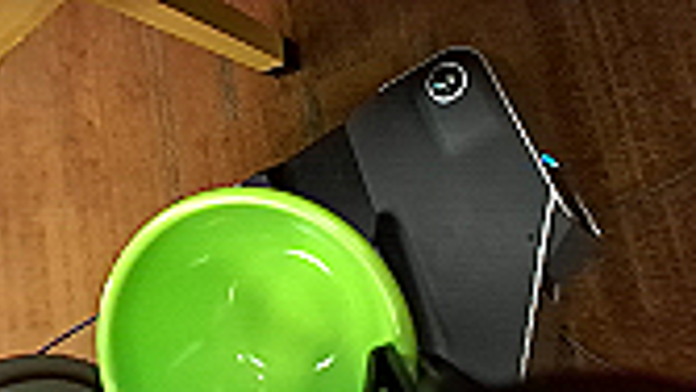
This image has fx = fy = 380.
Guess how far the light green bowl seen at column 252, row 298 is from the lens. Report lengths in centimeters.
That's 16.7 centimeters.

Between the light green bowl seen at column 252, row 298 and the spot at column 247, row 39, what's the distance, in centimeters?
About 78.5 centimeters apart.

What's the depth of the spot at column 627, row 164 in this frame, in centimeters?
I'd say 64.1 centimeters.

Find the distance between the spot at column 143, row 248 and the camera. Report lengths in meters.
0.149 meters or so.

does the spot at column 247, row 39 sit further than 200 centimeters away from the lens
No

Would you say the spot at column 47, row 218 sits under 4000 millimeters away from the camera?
Yes

